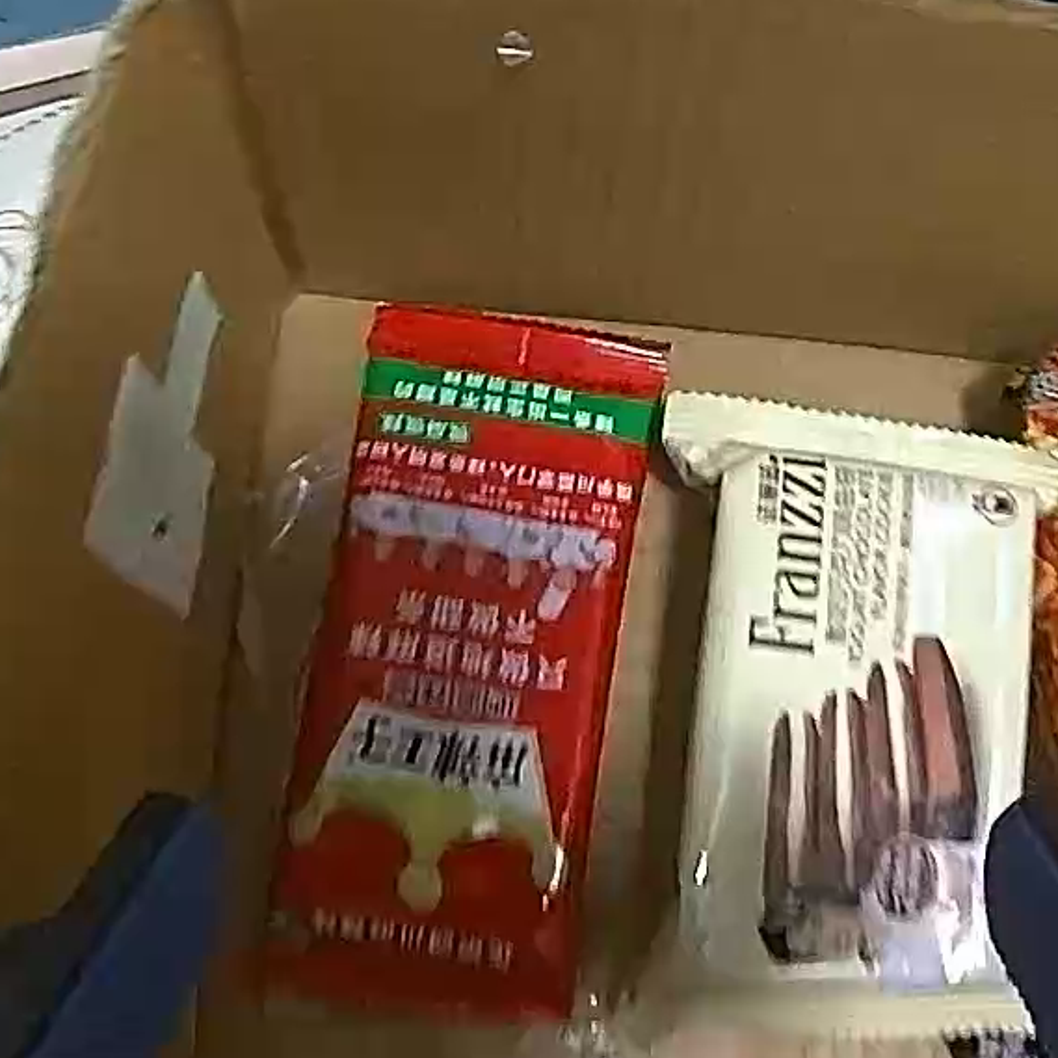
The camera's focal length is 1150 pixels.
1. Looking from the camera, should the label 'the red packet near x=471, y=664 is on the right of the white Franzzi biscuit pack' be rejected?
Yes
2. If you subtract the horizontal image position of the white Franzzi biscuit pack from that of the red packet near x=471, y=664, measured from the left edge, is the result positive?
No
